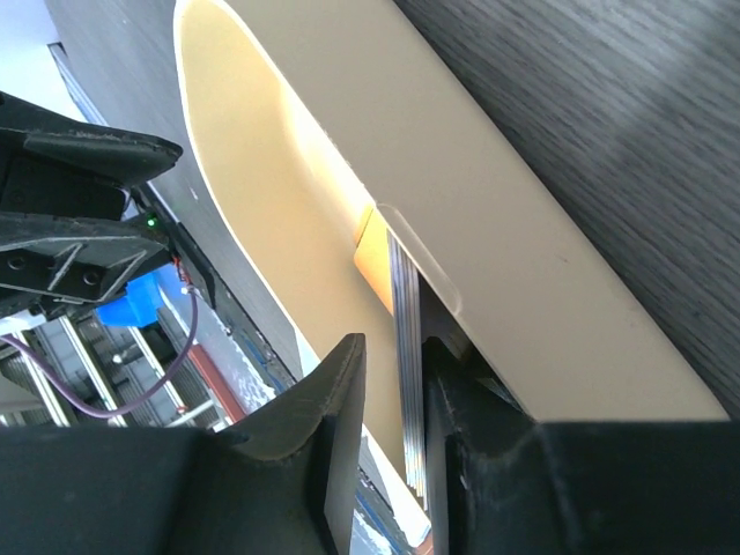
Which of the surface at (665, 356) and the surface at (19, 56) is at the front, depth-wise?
I'd say the surface at (665, 356).
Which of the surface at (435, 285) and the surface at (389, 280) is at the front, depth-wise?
I'd say the surface at (435, 285).
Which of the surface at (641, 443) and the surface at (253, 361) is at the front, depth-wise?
I'd say the surface at (641, 443).
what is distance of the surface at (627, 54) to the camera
About 8.5 cm.
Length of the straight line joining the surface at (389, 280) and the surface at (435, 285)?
I get 8.1 cm.
